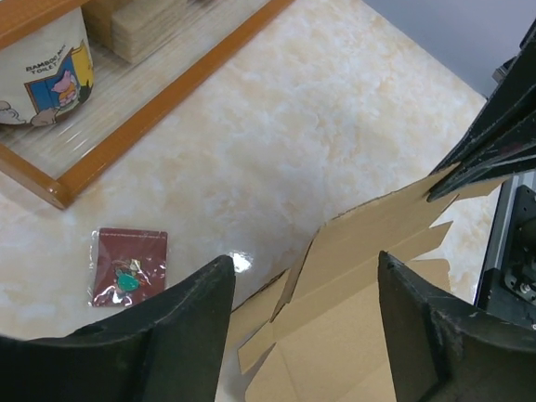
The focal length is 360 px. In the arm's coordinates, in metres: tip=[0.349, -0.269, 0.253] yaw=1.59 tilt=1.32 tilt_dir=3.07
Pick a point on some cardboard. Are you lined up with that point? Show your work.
Cardboard: at (322, 379)
Going straight down, the gripper lands at: (221, 332)
Gap right in the picture ≈ 0.106 m
Gap up in the picture ≈ -0.040 m
Picture right, in the arm's axes = (cos(yaw), sin(yaw)) = (cos(1.59), sin(1.59)) = (-0.019, 1.000)
Picture up, in the arm's axes = (-sin(yaw), cos(yaw)) = (-1.000, -0.019)
Move = gap right × picture right + gap up × picture up = 0.106 × (-0.019, 1.000) + (-0.040) × (-1.000, -0.019) = (0.038, 0.107) m
Target = tip + move = (0.349, -0.269) + (0.038, 0.107) = (0.387, -0.162) m
Distance to move = √(0.038² + 0.107²) = 0.114 m
Lined up (within 0.02 m)? 0.114 ≥ 0.02, so no
